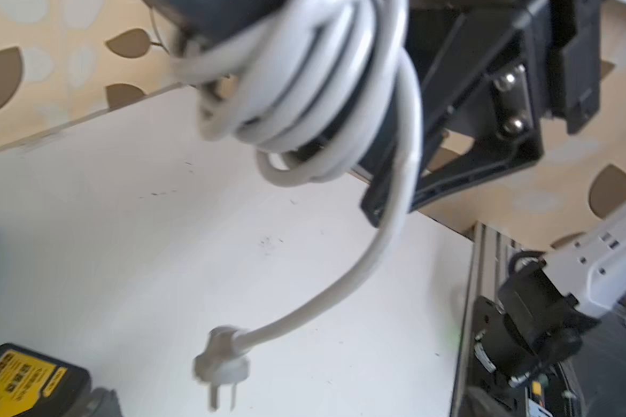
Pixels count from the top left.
Lining my fingers up with the yellow label at [6, 393] takes a sideways move of 24cm left.
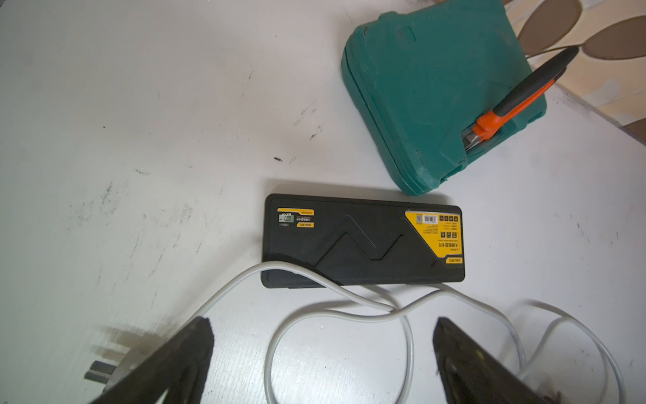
Lining my fingers up with the yellow label at [438, 228] takes a sideways move of 14cm right.
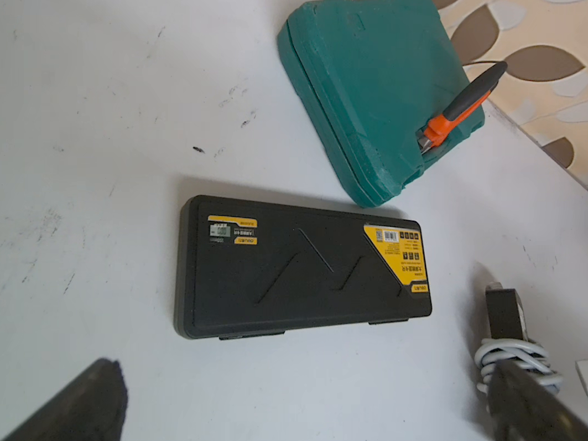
Lining my fingers up with the yellow label at [397, 244] takes a sideways move of 9cm right.
